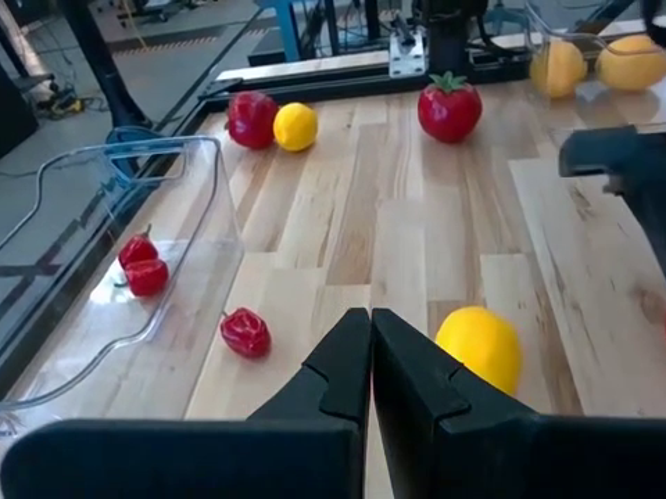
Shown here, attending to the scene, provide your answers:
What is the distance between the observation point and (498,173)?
44.7 centimetres

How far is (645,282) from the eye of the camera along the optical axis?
31.7 centimetres

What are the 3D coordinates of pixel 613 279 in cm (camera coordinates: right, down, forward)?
(20.4, 2.2, 32.4)

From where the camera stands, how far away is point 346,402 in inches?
2.44

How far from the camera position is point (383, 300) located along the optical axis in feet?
1.134

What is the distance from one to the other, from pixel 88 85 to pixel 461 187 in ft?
12.877

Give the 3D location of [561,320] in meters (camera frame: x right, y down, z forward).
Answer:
(0.155, 0.049, 0.304)

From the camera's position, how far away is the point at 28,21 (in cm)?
359.6

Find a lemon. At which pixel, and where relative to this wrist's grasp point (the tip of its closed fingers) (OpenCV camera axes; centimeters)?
(479, 345), offset (7.1, 3.3, 13.9)

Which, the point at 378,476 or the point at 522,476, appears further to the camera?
the point at 378,476

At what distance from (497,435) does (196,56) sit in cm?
417.7

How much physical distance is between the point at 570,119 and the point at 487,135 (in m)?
0.093

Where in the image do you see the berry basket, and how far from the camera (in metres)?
(93, 264), 0.436 metres

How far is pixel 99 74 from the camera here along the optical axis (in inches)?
109.75

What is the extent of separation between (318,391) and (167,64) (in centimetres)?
415.9

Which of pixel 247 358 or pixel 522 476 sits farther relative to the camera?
pixel 247 358

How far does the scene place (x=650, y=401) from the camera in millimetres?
253

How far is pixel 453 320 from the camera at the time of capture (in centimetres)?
26.6

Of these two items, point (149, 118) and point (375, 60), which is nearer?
point (375, 60)
